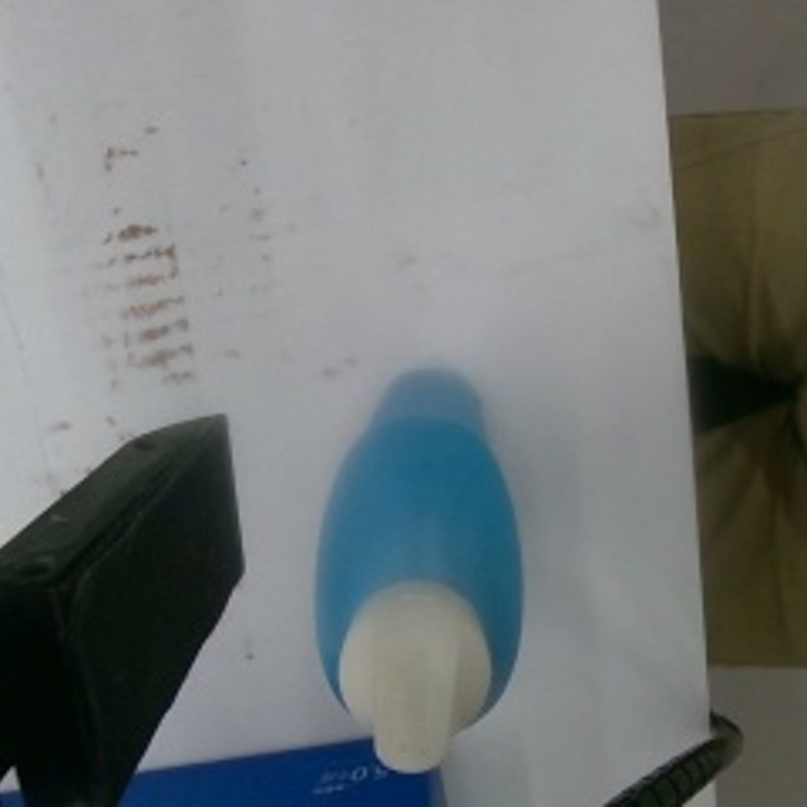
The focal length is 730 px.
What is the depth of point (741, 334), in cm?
47.5
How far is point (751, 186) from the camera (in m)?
0.448
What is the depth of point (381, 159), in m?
0.320
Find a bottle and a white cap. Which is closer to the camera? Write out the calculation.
Bottle: at (418, 563), depth ≈ 16.4 cm
White cap: at (418, 670), depth ≈ 14.3 cm
Comparison: 14.3 < 16.4
Closer to the camera: white cap
